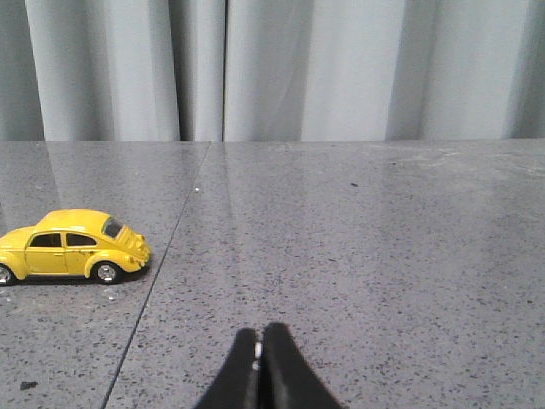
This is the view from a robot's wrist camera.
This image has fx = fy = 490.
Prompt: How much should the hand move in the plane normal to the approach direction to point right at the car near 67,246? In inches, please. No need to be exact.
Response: left 5 in, then down 2 in

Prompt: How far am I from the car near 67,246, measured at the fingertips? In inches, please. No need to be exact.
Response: ~9 in

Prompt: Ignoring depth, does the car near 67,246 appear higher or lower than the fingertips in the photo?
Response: higher

